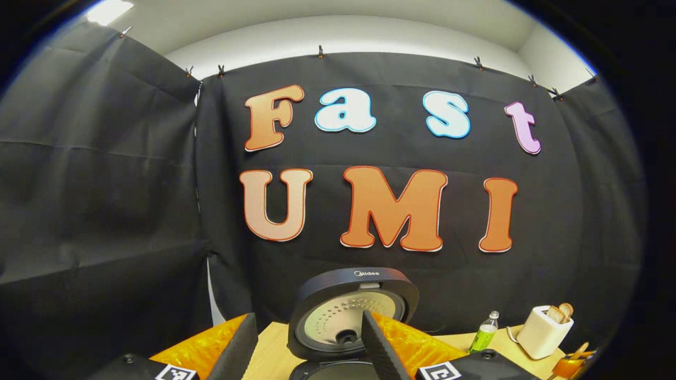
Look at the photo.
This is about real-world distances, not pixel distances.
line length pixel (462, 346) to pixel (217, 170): 1.315 meters.
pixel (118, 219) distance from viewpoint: 0.467 meters.
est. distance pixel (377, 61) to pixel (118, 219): 1.255 meters.
